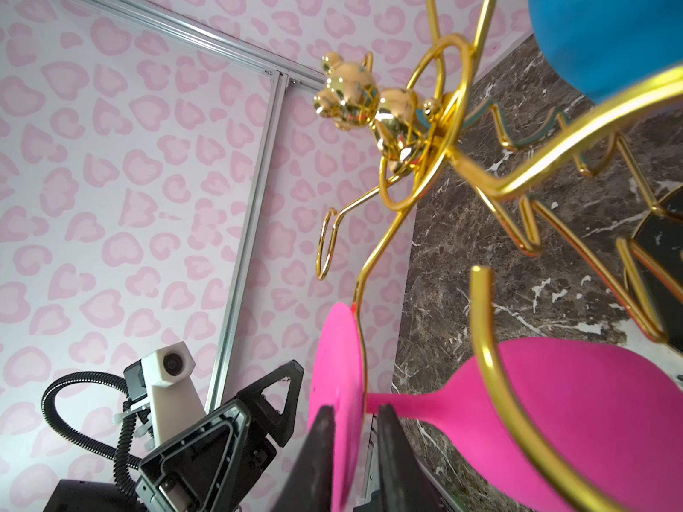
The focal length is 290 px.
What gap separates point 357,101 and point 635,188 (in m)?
0.342

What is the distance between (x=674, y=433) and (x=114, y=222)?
0.808 metres

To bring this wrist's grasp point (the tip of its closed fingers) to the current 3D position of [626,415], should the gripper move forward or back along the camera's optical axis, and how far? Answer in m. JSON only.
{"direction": "forward", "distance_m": 0.020}

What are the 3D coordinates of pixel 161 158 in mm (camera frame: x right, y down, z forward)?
(-391, -199, 648)

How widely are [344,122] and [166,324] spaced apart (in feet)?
2.194

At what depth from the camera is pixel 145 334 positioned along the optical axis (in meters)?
0.624

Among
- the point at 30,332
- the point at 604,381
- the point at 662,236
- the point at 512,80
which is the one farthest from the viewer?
the point at 30,332

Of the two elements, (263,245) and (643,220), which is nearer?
(643,220)

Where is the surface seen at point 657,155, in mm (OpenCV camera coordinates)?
(311, -93, 269)

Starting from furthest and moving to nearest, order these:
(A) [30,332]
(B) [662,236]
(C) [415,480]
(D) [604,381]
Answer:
1. (A) [30,332]
2. (B) [662,236]
3. (D) [604,381]
4. (C) [415,480]

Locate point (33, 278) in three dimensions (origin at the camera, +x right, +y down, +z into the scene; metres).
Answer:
(-0.597, 0.040, 0.583)

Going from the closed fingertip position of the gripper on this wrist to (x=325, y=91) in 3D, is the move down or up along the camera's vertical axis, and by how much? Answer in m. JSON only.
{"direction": "up", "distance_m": 0.108}

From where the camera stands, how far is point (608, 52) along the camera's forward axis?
141 mm

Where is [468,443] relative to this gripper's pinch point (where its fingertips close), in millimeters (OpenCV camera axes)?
(54, 28, 32)

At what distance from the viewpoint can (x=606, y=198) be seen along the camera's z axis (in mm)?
305

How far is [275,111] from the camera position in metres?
0.682

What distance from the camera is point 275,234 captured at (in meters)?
0.703

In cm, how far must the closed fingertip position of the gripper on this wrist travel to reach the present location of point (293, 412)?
20.6

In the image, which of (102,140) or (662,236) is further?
(102,140)

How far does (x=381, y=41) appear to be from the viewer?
1.921ft

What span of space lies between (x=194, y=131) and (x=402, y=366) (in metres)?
0.688

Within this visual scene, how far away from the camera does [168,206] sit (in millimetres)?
647

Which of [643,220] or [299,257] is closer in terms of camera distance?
[643,220]

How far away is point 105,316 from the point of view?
609 mm

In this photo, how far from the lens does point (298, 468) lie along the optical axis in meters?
0.067

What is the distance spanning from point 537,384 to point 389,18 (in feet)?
2.046

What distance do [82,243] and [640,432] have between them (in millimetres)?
819
